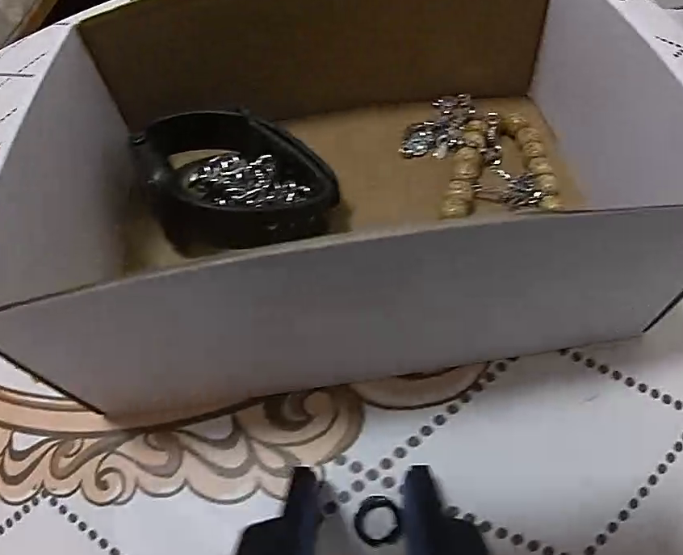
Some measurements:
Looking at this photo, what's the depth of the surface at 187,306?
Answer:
89mm
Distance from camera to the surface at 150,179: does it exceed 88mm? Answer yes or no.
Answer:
Yes
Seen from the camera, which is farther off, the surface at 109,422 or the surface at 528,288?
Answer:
The surface at 109,422
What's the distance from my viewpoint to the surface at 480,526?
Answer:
112mm
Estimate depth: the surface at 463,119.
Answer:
183mm
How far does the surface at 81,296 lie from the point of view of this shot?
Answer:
79mm
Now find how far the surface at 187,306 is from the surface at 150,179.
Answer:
69mm
